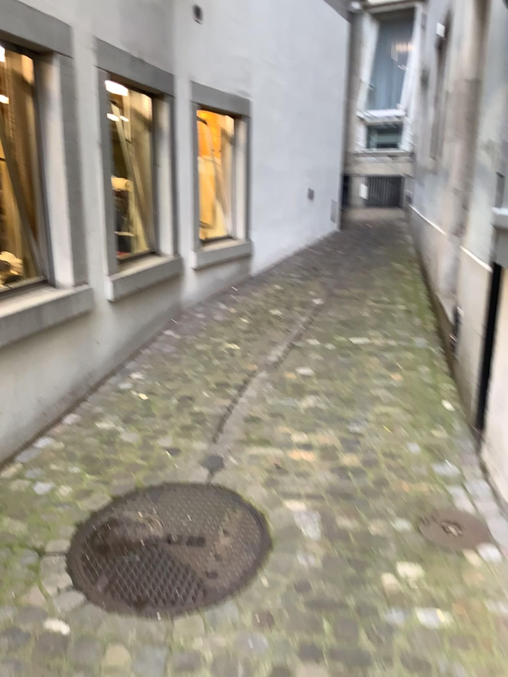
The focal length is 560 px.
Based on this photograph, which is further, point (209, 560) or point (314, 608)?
point (209, 560)

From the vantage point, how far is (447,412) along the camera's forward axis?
3.05 metres

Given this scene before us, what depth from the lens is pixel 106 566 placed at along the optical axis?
1.98m

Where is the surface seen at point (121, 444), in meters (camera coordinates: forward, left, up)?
(2.78, 0.65, -0.56)

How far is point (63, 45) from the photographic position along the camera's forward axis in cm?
268

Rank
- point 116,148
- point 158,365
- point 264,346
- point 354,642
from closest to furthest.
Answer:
point 354,642
point 116,148
point 158,365
point 264,346

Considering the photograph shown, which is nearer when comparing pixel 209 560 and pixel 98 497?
pixel 209 560

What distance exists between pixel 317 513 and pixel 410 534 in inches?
14.3

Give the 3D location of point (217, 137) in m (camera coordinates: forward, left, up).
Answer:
(4.82, 0.31, 1.67)

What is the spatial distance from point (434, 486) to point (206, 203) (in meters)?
3.16

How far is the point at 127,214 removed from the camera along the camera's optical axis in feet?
12.0

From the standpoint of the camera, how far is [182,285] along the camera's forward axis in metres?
4.53

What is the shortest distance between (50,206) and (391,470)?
2.16 m

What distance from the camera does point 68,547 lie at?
6.81ft

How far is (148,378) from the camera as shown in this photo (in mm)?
3504

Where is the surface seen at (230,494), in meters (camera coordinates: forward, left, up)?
(2.39, 0.10, -0.70)

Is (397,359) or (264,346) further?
(264,346)

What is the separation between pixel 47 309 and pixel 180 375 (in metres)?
1.07

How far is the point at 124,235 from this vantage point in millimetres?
3643

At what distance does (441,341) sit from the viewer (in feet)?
13.3

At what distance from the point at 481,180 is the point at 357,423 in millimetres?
1552

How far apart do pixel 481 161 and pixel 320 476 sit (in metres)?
2.00

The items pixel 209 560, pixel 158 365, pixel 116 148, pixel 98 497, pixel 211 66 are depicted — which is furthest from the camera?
pixel 211 66
